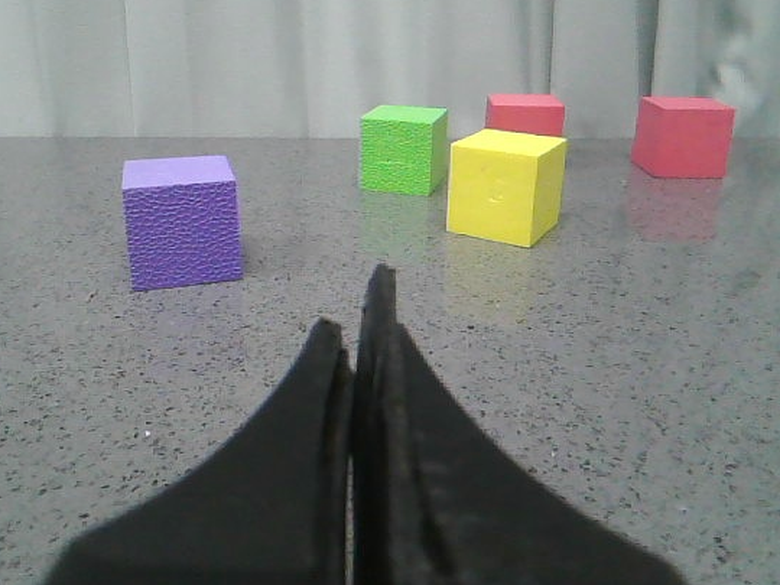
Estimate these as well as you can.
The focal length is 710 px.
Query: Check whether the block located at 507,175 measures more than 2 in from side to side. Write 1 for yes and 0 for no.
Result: 1
